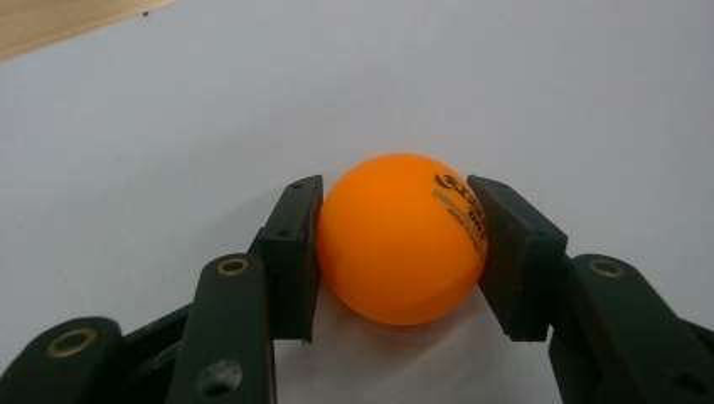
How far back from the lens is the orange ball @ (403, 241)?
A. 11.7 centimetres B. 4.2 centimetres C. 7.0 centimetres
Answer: C
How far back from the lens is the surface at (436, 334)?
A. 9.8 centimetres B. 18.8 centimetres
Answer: A
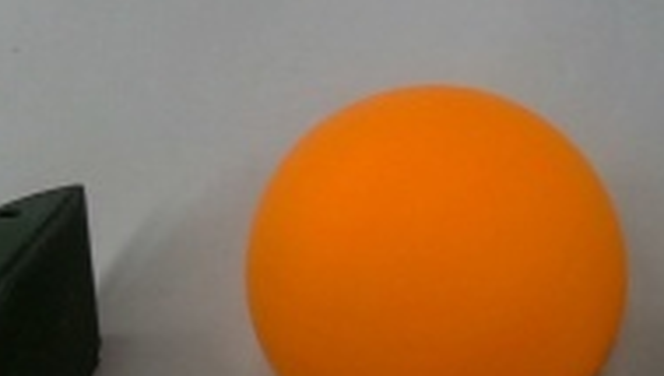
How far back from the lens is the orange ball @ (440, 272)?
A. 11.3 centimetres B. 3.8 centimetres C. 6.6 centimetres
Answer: C
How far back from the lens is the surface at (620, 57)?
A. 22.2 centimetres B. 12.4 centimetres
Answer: B
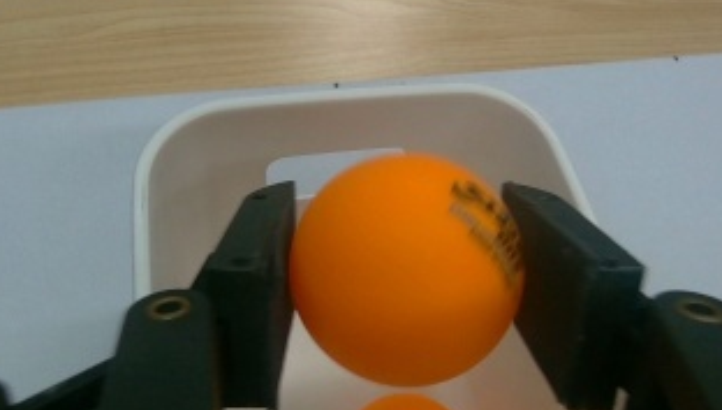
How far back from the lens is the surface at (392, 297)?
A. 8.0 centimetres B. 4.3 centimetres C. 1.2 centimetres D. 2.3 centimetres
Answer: A
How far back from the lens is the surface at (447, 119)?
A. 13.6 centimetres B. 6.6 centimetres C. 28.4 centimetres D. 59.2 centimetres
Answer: A
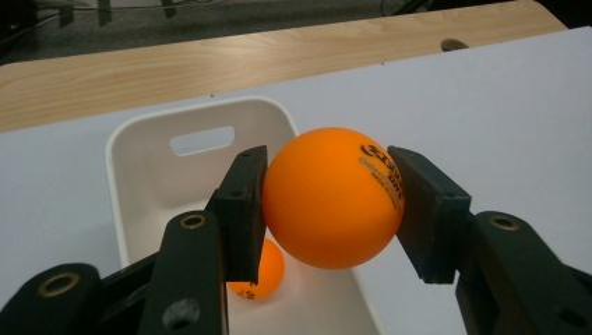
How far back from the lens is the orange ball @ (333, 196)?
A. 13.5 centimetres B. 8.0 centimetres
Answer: B
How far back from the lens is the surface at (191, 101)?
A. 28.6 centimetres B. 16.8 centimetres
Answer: A
